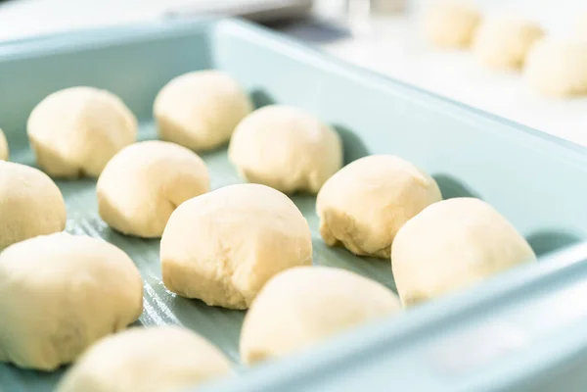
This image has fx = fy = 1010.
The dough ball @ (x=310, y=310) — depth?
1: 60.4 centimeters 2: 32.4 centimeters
2: 32.4 centimeters
